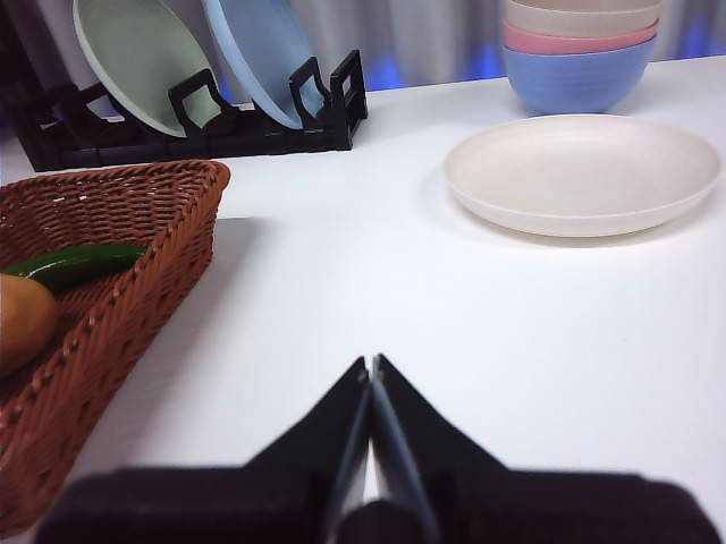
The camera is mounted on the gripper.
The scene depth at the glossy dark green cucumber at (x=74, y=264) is 359 millimeters.
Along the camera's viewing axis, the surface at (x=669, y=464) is 215 millimeters out.
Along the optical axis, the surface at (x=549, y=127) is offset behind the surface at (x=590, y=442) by 270 millimeters.
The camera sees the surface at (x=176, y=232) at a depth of 309 millimeters.
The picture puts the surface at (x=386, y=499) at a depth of 112 millimeters.
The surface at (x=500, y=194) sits 435 millimeters from the camera.
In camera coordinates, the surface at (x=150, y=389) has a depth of 294 millimeters.
